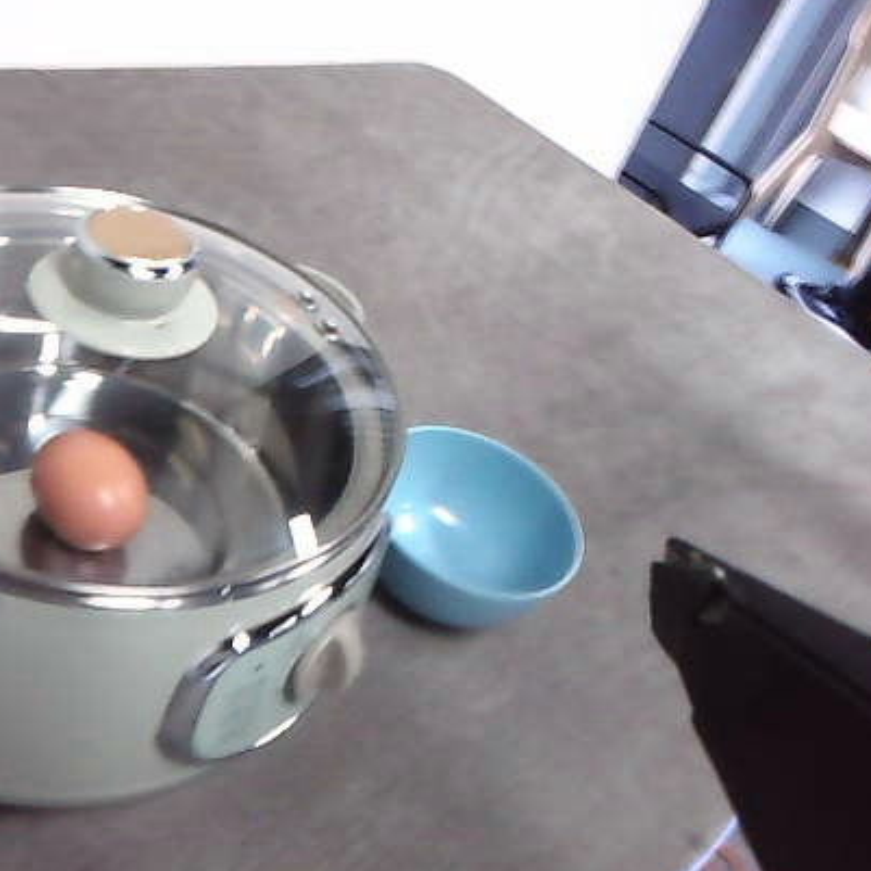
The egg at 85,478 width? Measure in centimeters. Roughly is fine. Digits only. 5
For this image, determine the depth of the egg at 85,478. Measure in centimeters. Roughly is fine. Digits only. 40
